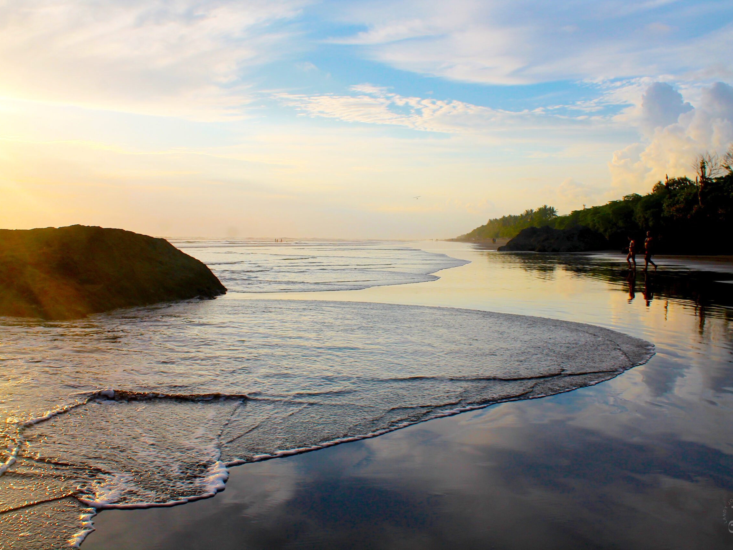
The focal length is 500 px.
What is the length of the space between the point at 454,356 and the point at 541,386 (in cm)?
143

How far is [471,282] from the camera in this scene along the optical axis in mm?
17622

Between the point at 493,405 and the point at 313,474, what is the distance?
6.52 feet

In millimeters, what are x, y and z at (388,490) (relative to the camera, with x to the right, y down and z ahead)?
(130, 1264, 2914)

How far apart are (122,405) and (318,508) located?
2.39 metres

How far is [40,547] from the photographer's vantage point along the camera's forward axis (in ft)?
7.79

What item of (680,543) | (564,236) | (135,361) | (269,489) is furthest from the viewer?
(564,236)

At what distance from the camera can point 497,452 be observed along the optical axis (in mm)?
3427

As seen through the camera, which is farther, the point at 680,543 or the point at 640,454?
the point at 640,454

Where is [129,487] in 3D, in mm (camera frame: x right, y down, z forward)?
(-1380, 1243, 2899)

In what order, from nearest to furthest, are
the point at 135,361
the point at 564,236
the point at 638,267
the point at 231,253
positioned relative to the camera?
the point at 135,361 < the point at 638,267 < the point at 231,253 < the point at 564,236

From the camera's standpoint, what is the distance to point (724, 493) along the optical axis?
2844 mm

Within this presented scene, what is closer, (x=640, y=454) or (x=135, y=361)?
(x=640, y=454)

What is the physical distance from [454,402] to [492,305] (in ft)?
23.0

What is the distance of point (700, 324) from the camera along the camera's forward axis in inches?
347

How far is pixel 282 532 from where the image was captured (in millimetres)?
2492

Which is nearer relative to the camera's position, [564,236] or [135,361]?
[135,361]

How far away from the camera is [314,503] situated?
2760 mm

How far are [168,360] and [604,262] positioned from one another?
3522 cm

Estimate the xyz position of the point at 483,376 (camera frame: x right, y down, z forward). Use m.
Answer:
(1.28, 1.11, 5.42)

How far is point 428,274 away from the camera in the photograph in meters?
21.6

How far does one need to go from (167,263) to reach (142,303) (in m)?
1.85

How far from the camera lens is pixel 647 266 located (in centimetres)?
2803
